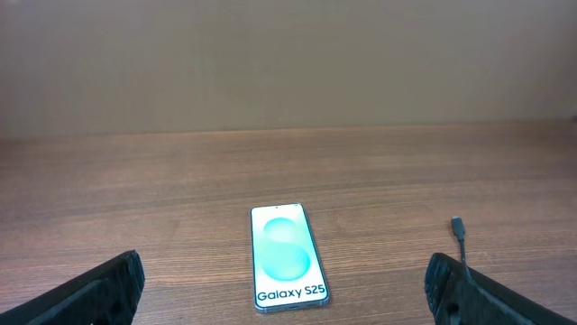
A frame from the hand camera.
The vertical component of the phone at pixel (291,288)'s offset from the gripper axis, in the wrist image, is 15.8 cm down.
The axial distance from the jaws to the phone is 12.7 cm.
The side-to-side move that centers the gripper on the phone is 0.3 cm to the right.
